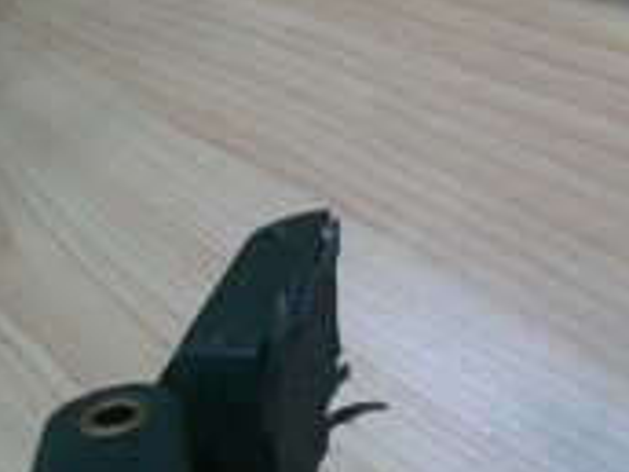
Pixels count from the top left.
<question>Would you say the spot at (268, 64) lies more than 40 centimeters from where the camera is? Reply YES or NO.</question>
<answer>NO</answer>
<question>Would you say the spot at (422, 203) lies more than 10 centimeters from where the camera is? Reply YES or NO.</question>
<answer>YES</answer>
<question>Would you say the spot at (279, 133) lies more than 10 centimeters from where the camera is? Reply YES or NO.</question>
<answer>YES</answer>
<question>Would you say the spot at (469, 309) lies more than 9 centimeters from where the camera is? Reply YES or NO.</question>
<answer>YES</answer>
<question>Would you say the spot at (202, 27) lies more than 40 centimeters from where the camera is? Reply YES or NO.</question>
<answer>NO</answer>
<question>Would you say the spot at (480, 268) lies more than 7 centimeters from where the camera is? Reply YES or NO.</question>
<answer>YES</answer>
